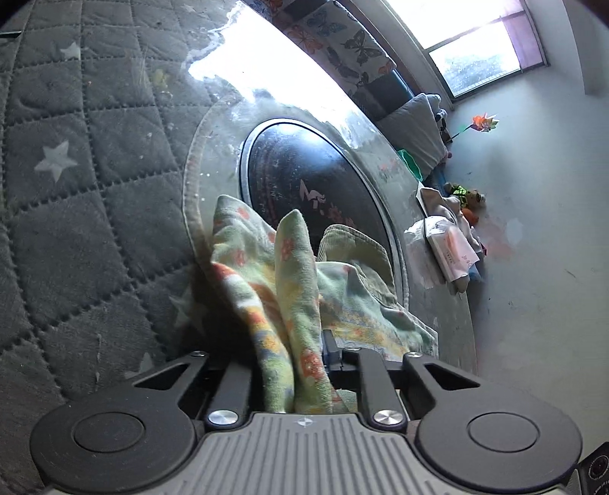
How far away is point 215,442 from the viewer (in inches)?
1.99

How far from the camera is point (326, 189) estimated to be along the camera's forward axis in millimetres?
286

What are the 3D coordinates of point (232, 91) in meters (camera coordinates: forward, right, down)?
(0.216, -0.068, -0.161)

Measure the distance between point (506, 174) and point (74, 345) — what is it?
253.5cm

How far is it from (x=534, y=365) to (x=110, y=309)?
1.943m

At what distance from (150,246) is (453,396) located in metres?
0.143

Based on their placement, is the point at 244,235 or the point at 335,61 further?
the point at 335,61

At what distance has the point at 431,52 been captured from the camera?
195.7 centimetres

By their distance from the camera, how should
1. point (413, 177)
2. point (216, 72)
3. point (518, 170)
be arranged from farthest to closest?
point (518, 170) → point (413, 177) → point (216, 72)

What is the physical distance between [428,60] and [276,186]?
2.874 metres

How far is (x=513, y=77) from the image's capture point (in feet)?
6.167

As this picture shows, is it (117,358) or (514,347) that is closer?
(117,358)

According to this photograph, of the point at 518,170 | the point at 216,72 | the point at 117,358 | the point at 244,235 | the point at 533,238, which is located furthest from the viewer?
the point at 518,170

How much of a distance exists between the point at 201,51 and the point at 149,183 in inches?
6.83

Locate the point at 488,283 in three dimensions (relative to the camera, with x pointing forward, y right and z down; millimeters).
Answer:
(1658, 1254, 109)

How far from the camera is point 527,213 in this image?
1580mm

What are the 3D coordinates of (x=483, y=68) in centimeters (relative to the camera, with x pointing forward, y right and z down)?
(195.7, 185.8, -208.6)

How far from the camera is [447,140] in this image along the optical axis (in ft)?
7.257

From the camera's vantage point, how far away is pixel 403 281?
0.364 metres

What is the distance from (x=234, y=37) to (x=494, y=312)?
6.408ft

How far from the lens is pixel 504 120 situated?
6.225ft

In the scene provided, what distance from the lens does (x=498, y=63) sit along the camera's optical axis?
6.053 ft

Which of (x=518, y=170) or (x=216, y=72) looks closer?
(x=216, y=72)
